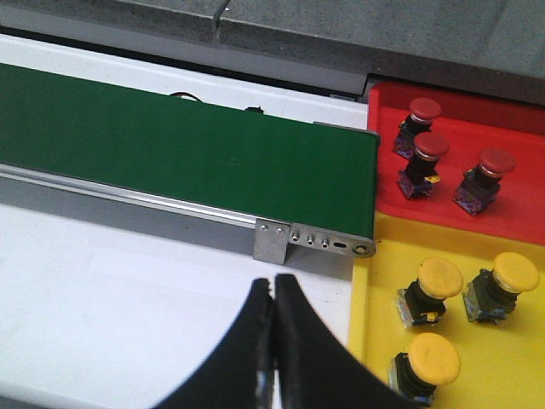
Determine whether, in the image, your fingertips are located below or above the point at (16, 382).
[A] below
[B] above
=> B
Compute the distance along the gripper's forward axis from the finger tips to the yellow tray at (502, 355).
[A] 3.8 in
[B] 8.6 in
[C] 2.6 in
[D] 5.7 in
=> B
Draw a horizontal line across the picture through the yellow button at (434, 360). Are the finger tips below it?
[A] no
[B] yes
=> A
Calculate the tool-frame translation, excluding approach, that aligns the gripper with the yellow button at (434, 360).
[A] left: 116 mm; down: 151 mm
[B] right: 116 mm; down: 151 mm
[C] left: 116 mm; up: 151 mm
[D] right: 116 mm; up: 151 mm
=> B
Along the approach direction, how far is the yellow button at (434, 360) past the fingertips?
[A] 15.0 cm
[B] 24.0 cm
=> A
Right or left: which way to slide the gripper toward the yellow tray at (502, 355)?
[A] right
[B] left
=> A
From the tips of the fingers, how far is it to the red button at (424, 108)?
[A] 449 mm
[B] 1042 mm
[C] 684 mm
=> A
